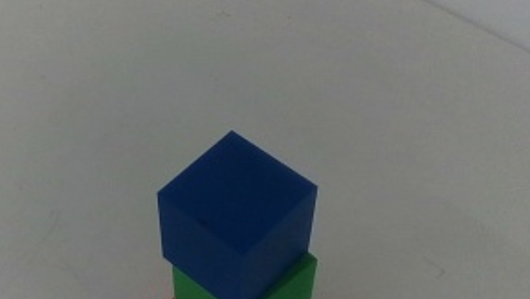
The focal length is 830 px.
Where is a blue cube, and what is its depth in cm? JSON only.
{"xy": [237, 206], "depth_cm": 34.2}
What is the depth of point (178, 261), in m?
0.38
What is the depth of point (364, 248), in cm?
51.5
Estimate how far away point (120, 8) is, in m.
0.65
